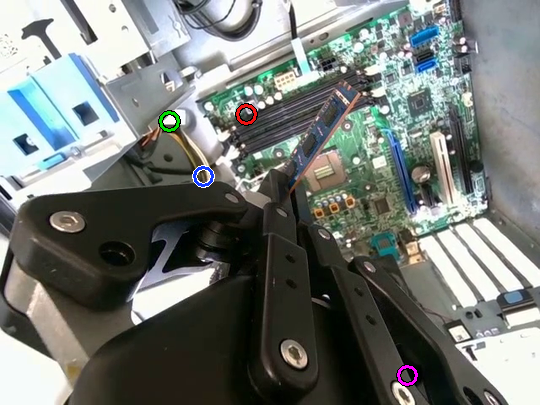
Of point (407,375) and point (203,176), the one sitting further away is point (203,176).
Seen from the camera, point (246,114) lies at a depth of 0.33 m.
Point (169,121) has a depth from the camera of 0.31 m.
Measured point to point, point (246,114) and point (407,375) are 0.29 m apart.
